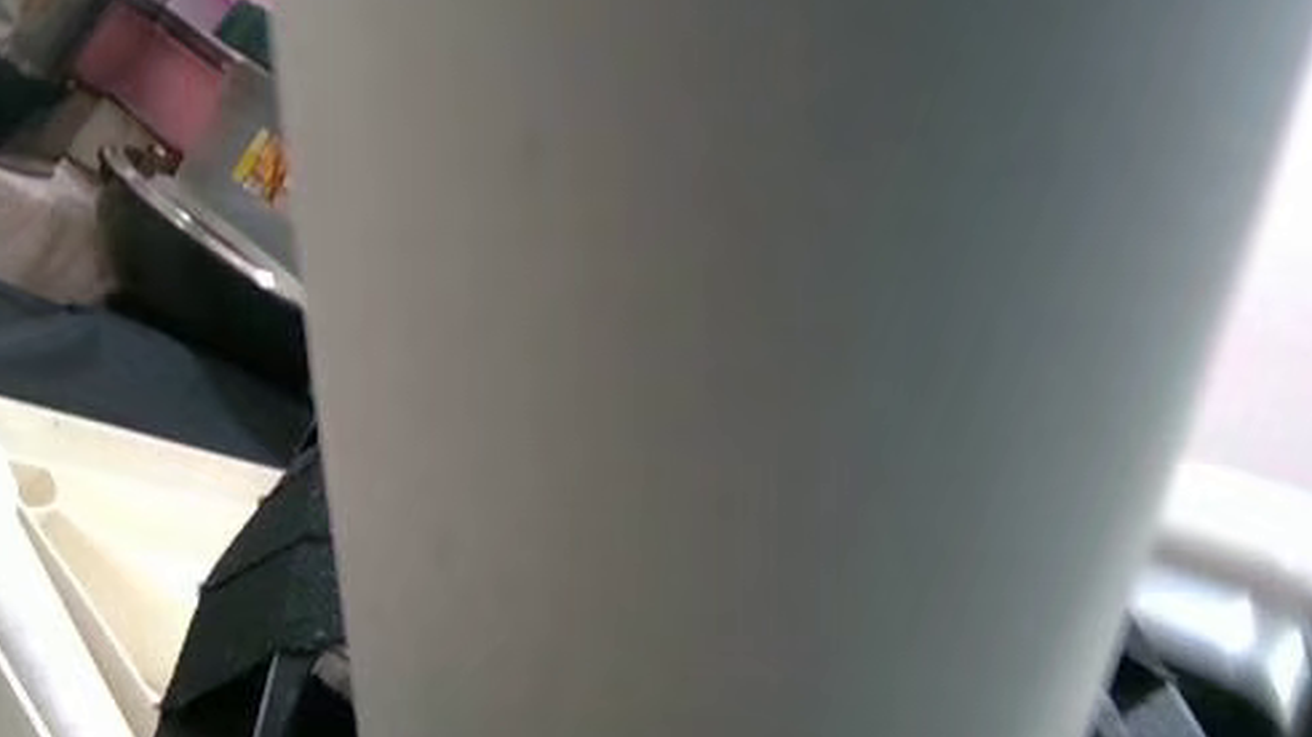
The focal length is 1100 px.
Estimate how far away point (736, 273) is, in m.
0.05
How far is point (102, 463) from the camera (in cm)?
49.9
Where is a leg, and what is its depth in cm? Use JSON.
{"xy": [736, 222], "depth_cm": 4.9}
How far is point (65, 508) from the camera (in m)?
0.45
